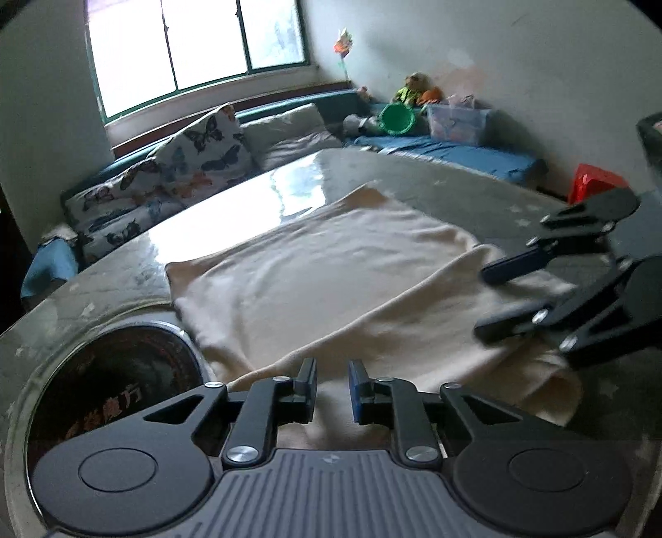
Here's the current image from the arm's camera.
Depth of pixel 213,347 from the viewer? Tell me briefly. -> Approximately 0.22 metres.
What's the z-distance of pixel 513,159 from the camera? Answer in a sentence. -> I'd estimate 1.42 metres.
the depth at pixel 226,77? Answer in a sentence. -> That's 2.12 metres.
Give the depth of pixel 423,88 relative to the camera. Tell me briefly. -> 1.87 metres or so.
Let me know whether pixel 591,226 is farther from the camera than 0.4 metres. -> no
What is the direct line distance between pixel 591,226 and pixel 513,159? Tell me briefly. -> About 1.68 metres apart.
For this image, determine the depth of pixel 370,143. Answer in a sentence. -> I'd say 1.82 metres.
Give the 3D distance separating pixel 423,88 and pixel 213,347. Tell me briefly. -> Looks like 2.39 metres.
